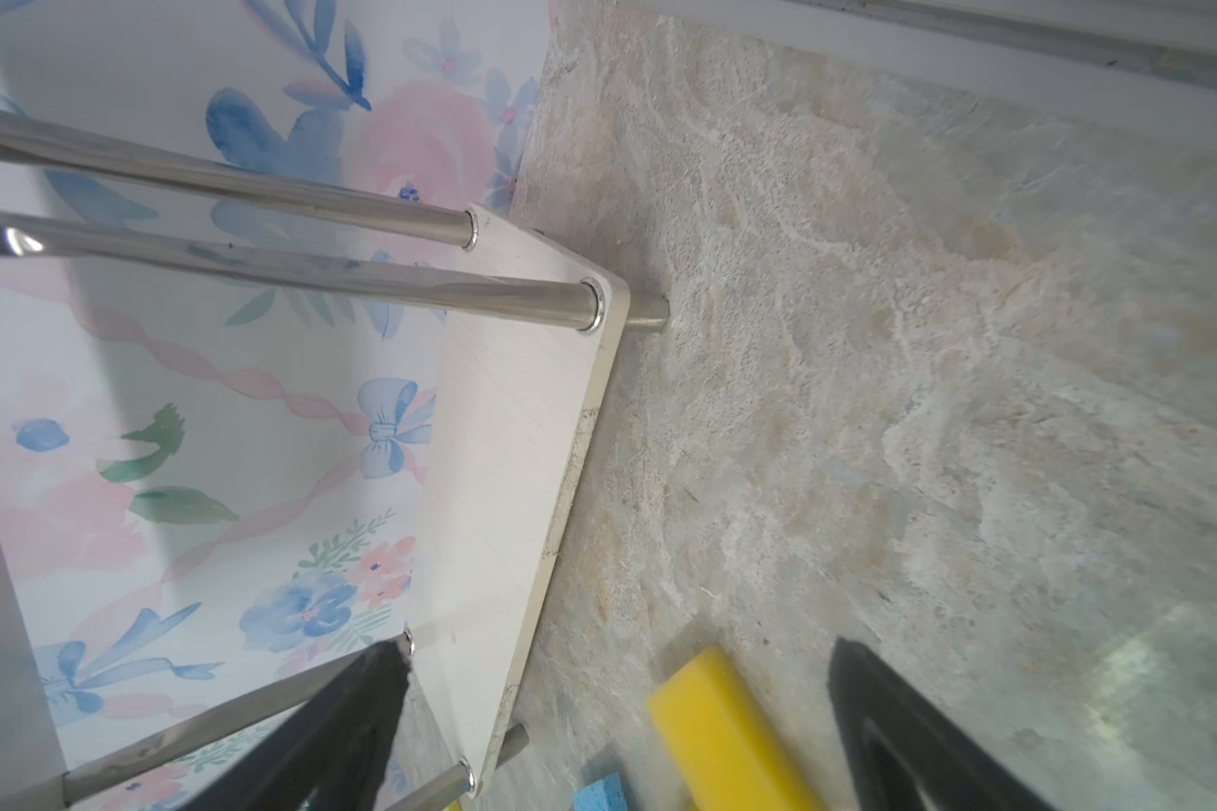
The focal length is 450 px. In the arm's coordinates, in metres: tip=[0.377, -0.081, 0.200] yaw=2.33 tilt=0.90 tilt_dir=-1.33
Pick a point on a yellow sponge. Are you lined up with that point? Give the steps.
Yellow sponge: at (726, 733)
Going straight down, the gripper lands at: (893, 499)
Gap right in the picture ≈ -0.081 m
Gap up in the picture ≈ -0.148 m
Picture right, in the arm's axes = (cos(yaw), sin(yaw)) = (cos(2.33), sin(2.33)) = (-0.688, 0.725)
Picture up, in the arm's axes = (-sin(yaw), cos(yaw)) = (-0.725, -0.688)
Move = gap right * picture right + gap up * picture up = -0.081 * (-0.688, 0.725) + (-0.148) * (-0.725, -0.688) = (0.163, 0.043) m
Goal = tip + move = (0.377, -0.081) + (0.163, 0.043) = (0.540, -0.038) m
Length of the move = sqrt(0.163^2 + 0.043^2) = 0.169 m
Lined up (within 0.02 m)? 0.169 >= 0.02, so no
